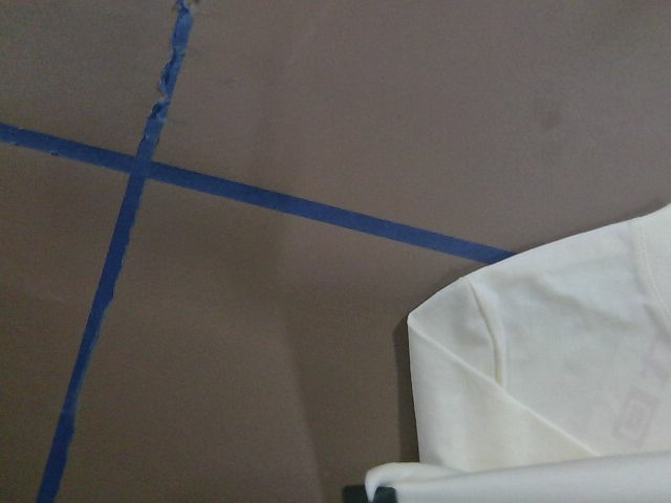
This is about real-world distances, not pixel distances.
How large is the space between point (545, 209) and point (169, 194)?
0.215 metres

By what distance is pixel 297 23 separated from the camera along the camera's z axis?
0.933 ft

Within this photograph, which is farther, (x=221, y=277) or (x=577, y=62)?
(x=577, y=62)

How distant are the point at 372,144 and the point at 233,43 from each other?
9.9cm

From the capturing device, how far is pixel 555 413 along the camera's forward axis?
27.0cm

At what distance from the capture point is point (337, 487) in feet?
0.863

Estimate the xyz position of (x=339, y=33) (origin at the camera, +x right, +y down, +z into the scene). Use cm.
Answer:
(0.2, -13.0, 28.5)

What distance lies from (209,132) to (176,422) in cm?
16.1

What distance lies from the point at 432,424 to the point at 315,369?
0.071 m

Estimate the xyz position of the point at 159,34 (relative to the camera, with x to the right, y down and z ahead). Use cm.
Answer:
(-10.1, -12.7, 28.0)

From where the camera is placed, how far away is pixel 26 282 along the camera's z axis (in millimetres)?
264

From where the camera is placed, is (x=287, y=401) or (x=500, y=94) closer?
(x=287, y=401)

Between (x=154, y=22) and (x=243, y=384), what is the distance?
0.695 ft

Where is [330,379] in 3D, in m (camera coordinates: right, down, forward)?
(-0.003, 0.069, 0.268)

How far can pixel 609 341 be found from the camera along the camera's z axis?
27.4 centimetres

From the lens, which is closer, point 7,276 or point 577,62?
point 7,276

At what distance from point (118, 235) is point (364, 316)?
0.143 m

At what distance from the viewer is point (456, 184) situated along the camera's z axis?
0.281 meters

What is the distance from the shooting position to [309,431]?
0.265m

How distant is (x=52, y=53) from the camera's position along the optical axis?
275 millimetres

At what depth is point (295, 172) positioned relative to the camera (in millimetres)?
277
